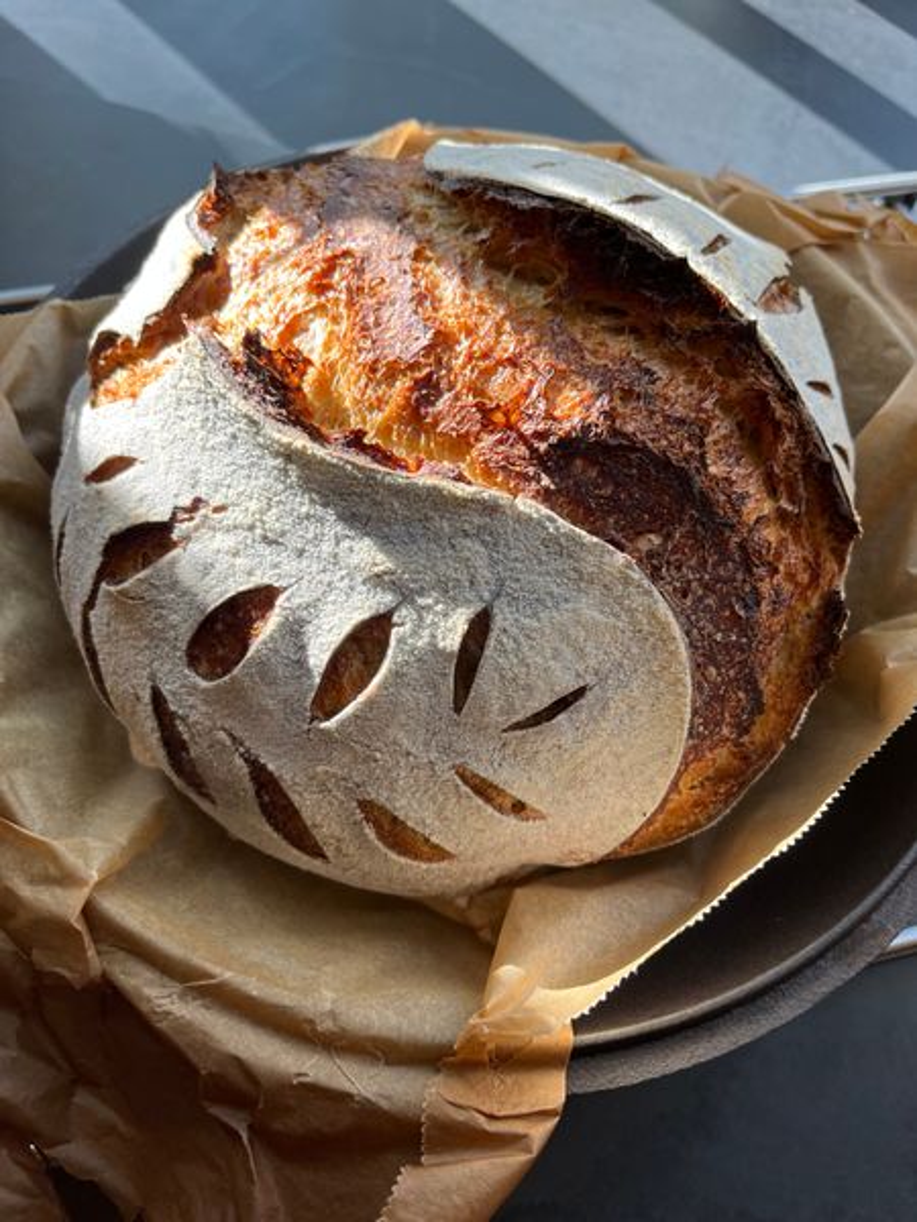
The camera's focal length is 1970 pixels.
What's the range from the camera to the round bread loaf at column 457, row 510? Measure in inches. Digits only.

20.1

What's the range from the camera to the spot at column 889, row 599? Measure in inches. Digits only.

24.0

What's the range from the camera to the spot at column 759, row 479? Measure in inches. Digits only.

21.9

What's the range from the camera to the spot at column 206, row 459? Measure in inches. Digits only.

21.0

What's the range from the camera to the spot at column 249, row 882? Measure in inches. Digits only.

22.4

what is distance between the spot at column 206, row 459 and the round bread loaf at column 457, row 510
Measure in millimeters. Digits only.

73

